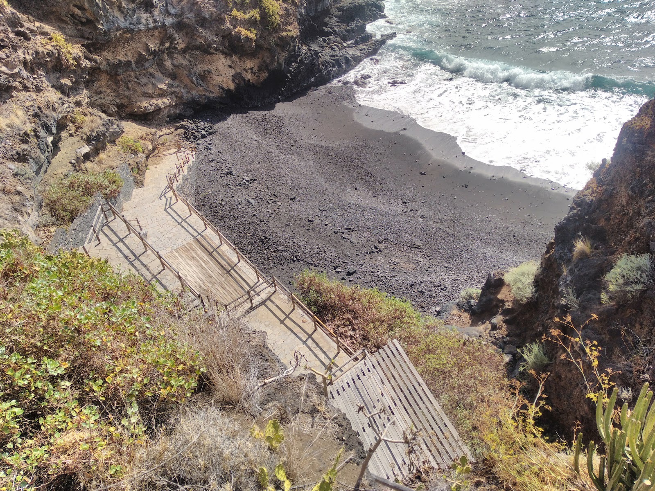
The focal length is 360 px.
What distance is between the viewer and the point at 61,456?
13.0 feet

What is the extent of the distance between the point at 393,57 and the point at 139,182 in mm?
25116

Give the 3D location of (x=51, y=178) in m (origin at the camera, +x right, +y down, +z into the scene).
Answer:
(-9.90, -2.42, 13.05)

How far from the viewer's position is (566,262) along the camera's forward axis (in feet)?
30.9

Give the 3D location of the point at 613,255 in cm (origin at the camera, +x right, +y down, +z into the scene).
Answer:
(644, 23, 818)

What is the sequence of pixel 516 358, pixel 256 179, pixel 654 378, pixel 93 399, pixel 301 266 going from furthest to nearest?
pixel 256 179, pixel 301 266, pixel 516 358, pixel 654 378, pixel 93 399

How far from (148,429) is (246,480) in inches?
60.3

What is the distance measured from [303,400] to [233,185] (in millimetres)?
13741

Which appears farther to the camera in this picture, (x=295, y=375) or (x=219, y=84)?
(x=219, y=84)

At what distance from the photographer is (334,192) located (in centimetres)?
1838

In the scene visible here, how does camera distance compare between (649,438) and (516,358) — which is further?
(516,358)

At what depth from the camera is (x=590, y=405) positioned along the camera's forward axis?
23.0 ft

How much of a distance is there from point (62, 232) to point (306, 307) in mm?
8221

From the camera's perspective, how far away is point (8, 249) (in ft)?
21.4

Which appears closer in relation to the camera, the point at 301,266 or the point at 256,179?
the point at 301,266

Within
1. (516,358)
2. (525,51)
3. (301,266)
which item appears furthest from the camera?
(525,51)

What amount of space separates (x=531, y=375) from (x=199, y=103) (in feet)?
75.0

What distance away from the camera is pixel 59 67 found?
15406 mm

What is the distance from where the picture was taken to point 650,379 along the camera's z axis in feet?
20.2

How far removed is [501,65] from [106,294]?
1255 inches

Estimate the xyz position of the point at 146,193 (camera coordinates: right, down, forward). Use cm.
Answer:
(-784, -226, 1573)

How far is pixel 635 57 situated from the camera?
27.9 metres

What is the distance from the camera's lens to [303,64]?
27.2 metres
